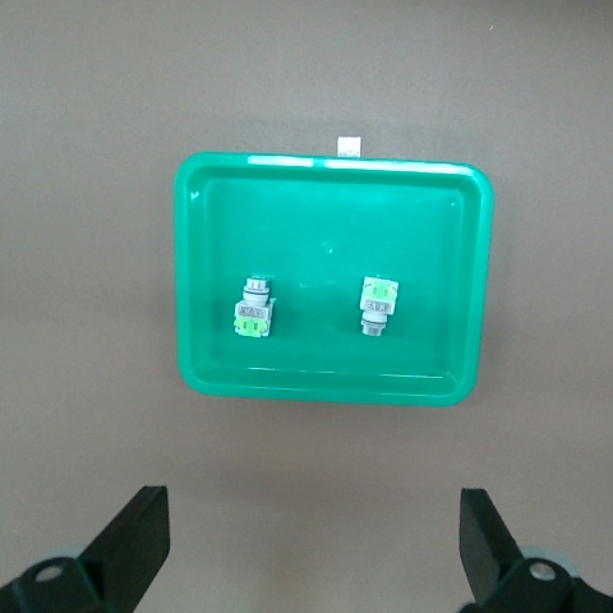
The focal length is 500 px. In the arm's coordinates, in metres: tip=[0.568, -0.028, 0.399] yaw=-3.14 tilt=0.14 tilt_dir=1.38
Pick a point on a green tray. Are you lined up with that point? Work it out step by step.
Green tray: pixel (332, 351)
Going straight down, the gripper lands at: (347, 287)
Error right in the picture ≈ -0.019 m
Error up in the picture ≈ -0.076 m
Picture right, in the arm's axes = (cos(yaw), sin(yaw)) = (cos(-3.14), sin(-3.14)) = (-1.000, -0.002)
Picture up, in the arm's axes = (-sin(yaw), cos(yaw)) = (0.002, -1.000)
Move = error right * picture right + error up * picture up = -0.019 * (-1.000, -0.002) + (-0.076) * (0.002, -1.000) = (0.019, 0.076) m
Target = tip + move = (0.568, -0.028) + (0.019, 0.076) = (0.587, 0.048) m
Distance to move = sqrt(0.019^2 + 0.076^2) = 0.078 m
Lined up (within 0.02 m)? 0.078 >= 0.02, so no
